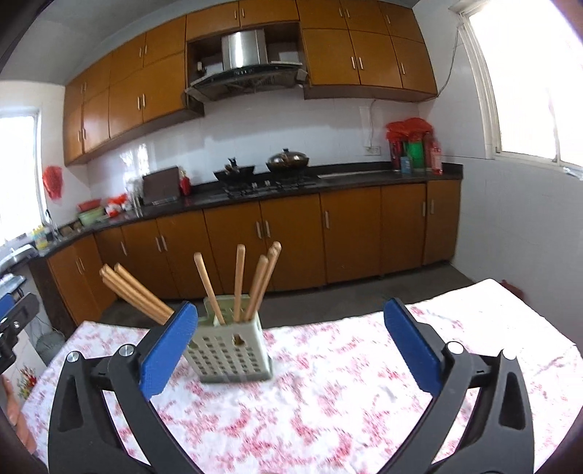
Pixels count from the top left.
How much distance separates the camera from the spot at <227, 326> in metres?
0.26 m
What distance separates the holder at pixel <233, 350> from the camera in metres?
0.28 m
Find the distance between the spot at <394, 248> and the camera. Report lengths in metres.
1.49 m
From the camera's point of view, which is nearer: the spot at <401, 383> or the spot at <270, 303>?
the spot at <401, 383>
